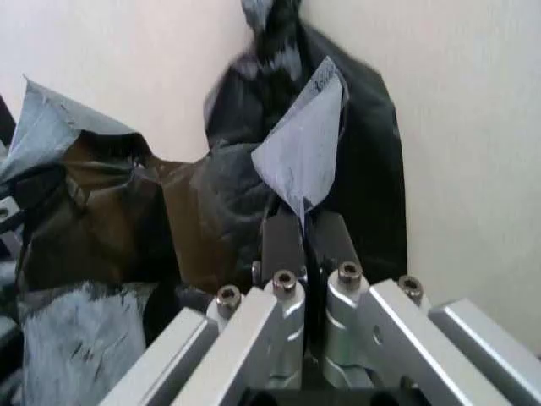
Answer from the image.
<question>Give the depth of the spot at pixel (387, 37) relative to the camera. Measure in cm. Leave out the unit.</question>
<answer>35.7</answer>
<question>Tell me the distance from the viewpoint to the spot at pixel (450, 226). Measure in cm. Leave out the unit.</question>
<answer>43.5</answer>
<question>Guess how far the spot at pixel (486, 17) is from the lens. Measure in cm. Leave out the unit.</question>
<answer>32.4</answer>
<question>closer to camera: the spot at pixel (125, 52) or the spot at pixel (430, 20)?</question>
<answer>spot at pixel (430, 20)</answer>
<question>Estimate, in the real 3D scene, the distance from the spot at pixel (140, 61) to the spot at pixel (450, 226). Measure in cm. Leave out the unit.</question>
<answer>54.8</answer>
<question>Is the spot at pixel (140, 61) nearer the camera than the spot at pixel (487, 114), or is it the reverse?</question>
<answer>spot at pixel (487, 114)</answer>
